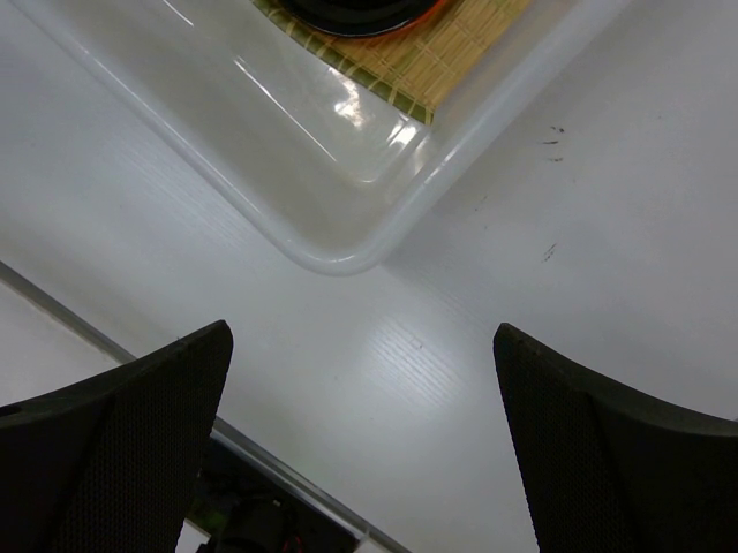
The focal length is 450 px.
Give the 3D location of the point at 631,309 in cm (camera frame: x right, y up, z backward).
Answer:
(21.3, -3.0, -38.0)

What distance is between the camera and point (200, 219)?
15.72 inches

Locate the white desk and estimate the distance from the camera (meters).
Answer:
(462, 381), 0.417 meters

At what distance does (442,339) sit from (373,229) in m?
0.184

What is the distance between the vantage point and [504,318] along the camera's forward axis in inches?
15.52

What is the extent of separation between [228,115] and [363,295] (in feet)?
0.595

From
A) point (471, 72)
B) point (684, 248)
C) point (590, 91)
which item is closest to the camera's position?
point (471, 72)

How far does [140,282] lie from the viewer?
42.4 cm

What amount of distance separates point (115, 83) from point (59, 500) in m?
0.250

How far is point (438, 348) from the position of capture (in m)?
0.410

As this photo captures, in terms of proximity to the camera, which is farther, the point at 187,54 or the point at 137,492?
the point at 187,54

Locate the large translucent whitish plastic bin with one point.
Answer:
[265,139]

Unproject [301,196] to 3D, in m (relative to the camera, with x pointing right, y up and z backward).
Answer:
(-0.053, 0.052, -0.308)

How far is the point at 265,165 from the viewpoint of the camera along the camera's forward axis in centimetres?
30.1

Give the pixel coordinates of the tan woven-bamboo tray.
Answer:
[450,53]

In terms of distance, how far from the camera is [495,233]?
0.374 meters

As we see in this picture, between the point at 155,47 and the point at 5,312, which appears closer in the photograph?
the point at 155,47

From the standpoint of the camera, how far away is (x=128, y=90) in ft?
0.823

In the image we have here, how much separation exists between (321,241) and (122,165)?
0.243 m

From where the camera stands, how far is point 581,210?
361 mm
